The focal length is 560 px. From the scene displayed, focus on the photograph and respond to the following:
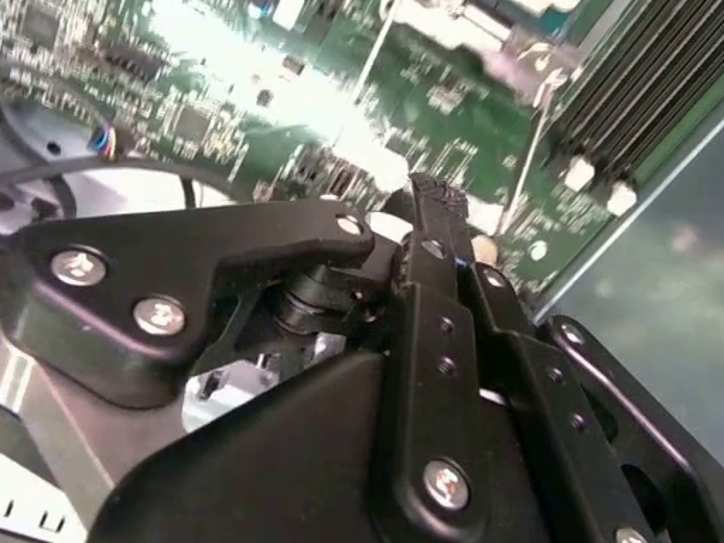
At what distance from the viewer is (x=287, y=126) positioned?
0.210 m

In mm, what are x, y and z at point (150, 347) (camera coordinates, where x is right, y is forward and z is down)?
(-24, 66, 9)

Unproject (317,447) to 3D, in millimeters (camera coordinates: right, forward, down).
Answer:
(-5, 69, 21)

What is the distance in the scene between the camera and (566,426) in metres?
0.082

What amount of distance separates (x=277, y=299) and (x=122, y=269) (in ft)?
0.129

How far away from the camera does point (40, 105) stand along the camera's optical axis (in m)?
0.212

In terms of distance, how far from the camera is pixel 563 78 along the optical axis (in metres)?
0.189

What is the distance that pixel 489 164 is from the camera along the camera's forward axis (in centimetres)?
21.5

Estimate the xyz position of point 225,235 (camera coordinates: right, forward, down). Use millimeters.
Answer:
(-22, 92, -6)

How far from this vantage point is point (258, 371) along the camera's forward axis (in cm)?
18.5

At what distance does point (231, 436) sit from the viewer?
65 millimetres

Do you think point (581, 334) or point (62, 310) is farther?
point (581, 334)

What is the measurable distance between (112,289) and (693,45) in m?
0.199

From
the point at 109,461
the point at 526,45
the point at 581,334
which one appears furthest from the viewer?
the point at 526,45

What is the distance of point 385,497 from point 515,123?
0.172 m

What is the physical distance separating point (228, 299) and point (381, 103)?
0.417 feet

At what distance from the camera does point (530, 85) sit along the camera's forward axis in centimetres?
19.2

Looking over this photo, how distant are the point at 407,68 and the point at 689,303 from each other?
0.161 meters

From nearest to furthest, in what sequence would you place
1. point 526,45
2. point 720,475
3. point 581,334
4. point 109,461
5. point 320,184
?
point 109,461, point 720,475, point 581,334, point 526,45, point 320,184

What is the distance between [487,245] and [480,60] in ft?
0.244

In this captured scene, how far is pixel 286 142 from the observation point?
21.4cm

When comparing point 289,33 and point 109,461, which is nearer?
point 109,461
